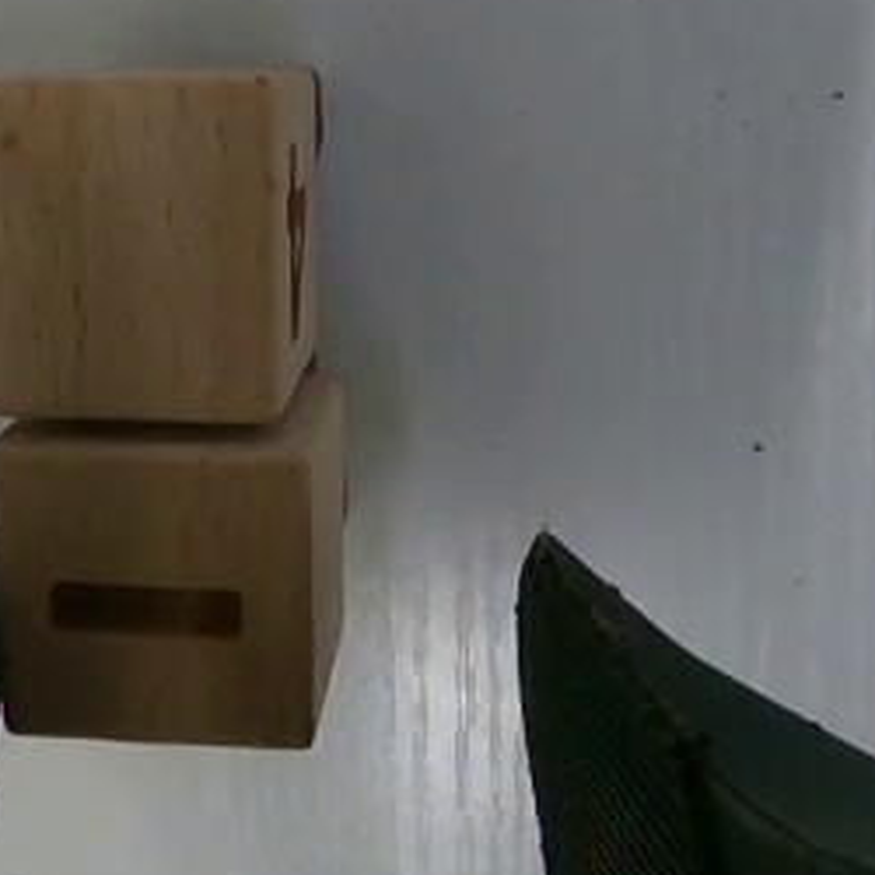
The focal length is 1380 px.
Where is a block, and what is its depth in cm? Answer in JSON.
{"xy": [127, 211], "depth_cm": 11.6}
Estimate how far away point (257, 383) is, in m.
0.12
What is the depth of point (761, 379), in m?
0.17
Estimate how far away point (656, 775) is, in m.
0.09
